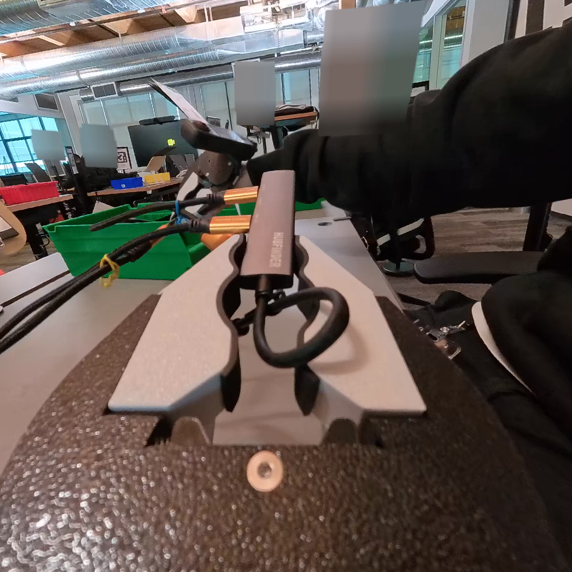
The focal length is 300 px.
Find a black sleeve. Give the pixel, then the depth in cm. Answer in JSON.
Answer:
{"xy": [468, 145], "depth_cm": 35.2}

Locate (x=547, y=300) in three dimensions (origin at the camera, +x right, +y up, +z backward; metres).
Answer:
(0.251, -0.011, -0.305)

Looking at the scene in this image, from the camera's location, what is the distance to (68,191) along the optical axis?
3.69m

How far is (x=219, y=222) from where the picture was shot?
5.97 inches

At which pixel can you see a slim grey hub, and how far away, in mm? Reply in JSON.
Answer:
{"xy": [271, 225], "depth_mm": 137}

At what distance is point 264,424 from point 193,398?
0.555ft

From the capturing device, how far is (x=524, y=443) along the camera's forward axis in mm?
259

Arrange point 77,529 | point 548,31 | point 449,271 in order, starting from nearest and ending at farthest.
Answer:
point 77,529 → point 548,31 → point 449,271

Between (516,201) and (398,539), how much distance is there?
0.44m

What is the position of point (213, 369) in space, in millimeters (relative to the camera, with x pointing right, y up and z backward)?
(-18, -20, -72)

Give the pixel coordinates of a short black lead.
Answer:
(300,328)

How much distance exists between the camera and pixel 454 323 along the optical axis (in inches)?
15.53

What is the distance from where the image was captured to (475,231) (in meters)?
2.86

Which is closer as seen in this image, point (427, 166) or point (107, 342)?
point (107, 342)

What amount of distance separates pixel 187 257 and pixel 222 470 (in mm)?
429

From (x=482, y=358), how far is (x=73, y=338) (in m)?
0.46

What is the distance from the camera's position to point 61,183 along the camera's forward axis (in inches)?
153.03

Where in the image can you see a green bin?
(113, 244)

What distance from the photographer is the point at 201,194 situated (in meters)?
0.46

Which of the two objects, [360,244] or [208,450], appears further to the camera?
[360,244]

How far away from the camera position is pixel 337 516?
0.157 feet
